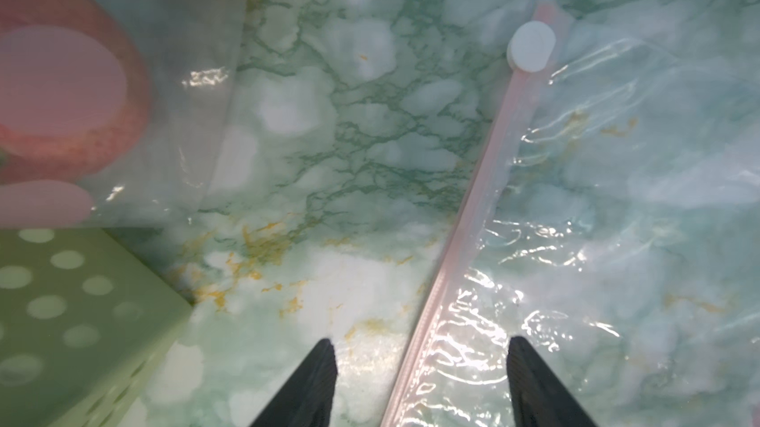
- What width must the gripper clear to close on the slider at (531, 47)?
Options: 1.6 cm | 2.9 cm
- 1.6 cm
- What's the as-the-crow-flies distance from the flat bag at (640, 201) to the slider at (531, 47)?
Options: 4.4 cm | 7.2 cm
- 7.2 cm
- What's the camera depth reading for the slider at (531, 47)?
Options: 6.5 cm | 19.8 cm | 3.7 cm | 11.4 cm
- 11.4 cm
